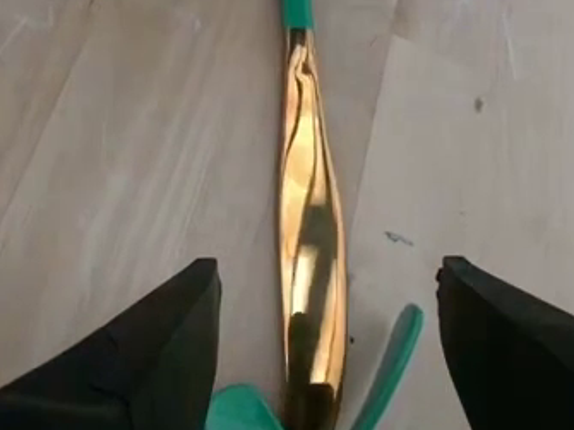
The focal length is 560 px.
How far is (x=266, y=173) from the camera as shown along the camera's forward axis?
172 millimetres

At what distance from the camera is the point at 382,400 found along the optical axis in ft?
0.523

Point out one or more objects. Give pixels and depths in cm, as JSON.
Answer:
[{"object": "gold knife blade", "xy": [302, 245], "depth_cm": 16.3}]

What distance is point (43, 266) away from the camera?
0.478 feet

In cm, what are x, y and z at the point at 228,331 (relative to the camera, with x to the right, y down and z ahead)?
(-1.6, 3.2, 15.5)

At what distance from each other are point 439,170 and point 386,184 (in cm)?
2.2

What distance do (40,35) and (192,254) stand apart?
81 mm

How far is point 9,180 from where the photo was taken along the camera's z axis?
149 millimetres

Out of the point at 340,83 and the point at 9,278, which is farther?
the point at 340,83

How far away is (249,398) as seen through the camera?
0.484 ft

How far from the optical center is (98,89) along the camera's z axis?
0.536ft

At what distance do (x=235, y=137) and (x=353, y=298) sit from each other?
0.201ft

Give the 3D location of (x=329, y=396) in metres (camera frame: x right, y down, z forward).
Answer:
(0.011, 0.049, 0.153)

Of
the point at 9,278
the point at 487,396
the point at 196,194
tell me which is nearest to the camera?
the point at 487,396

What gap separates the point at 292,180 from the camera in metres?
0.169

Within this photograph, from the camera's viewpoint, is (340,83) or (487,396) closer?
(487,396)

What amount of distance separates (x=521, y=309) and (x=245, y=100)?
117mm

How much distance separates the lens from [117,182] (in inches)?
6.20
